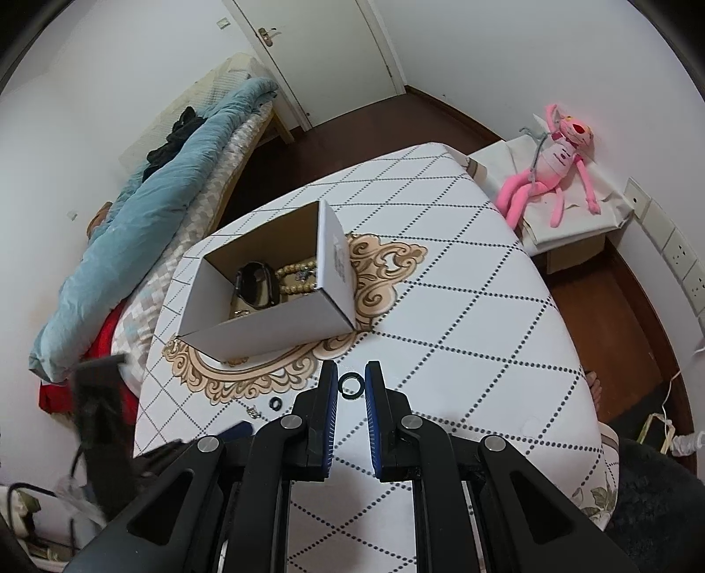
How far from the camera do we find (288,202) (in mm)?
425

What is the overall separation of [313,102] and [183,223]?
178.2 cm

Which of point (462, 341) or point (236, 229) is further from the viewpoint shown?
point (236, 229)

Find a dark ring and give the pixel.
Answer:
(352,386)

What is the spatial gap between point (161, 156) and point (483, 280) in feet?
5.549

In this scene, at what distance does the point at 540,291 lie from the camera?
0.192 meters

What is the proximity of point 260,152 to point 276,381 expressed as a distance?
2361mm

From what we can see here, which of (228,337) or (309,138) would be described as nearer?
(228,337)

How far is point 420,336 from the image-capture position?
22.0 cm

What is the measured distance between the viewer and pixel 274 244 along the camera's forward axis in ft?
0.987

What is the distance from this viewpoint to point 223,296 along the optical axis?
324mm

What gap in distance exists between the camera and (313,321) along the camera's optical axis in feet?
0.747

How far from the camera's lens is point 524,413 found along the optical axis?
153 mm

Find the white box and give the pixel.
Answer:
(282, 303)

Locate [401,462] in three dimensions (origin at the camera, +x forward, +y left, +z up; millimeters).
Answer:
(65, -14, -45)

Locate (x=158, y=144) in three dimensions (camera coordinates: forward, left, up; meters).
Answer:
(1.581, 1.612, 1.303)

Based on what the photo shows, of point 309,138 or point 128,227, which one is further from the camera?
point 309,138

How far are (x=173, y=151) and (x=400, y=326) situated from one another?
5.221ft

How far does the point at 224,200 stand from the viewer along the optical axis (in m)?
0.837
